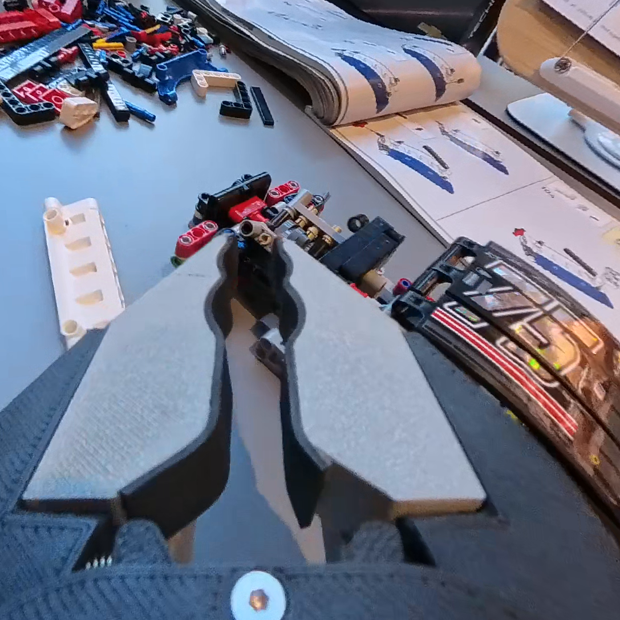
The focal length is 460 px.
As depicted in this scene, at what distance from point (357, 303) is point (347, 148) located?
0.871ft

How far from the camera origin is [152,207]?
24.0cm

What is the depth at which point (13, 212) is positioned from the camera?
0.204 metres

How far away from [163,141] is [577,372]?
248 mm

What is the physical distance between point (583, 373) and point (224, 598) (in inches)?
6.35

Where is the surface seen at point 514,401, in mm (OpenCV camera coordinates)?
(61, 27, 152)

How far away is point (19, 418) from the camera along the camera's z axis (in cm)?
7.1

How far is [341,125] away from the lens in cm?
36.0

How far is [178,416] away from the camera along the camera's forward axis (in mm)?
75

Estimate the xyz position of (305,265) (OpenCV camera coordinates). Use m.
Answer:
(-0.002, -0.012, 0.119)

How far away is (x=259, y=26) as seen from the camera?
367 mm

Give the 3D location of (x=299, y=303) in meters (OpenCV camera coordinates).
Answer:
(-0.003, -0.002, 0.105)

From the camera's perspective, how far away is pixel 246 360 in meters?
0.205

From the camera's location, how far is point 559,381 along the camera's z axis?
16.6 centimetres

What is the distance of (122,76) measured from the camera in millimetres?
301
